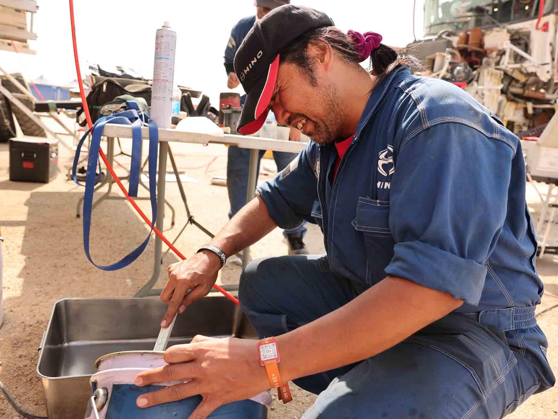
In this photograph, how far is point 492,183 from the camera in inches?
33.1

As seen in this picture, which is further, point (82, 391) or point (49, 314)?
point (49, 314)

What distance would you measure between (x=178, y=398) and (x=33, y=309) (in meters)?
1.46

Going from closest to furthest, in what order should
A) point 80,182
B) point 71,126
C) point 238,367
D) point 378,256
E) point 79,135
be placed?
point 238,367 < point 378,256 < point 80,182 < point 79,135 < point 71,126

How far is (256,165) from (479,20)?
817cm

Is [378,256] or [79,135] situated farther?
[79,135]

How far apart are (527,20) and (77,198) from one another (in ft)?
25.4

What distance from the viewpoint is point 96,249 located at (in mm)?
2855

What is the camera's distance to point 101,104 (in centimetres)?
241

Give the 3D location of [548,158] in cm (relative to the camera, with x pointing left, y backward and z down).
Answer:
(-194, -317, -37)

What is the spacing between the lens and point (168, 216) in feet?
12.6

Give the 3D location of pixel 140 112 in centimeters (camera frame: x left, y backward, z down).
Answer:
(61, -191, -43)

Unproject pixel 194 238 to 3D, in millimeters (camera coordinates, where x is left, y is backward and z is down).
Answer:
(632, -3231, 212)

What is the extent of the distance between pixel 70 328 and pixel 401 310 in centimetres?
130

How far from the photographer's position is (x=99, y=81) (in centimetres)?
267

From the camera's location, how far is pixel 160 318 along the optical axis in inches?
67.0

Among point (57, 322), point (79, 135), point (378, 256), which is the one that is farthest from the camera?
point (79, 135)

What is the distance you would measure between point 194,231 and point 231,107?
126 cm

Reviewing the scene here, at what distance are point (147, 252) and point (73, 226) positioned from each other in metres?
0.73

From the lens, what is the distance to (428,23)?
9.75 m

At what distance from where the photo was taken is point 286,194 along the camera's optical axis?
1.52 m

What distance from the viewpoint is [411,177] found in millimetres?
850
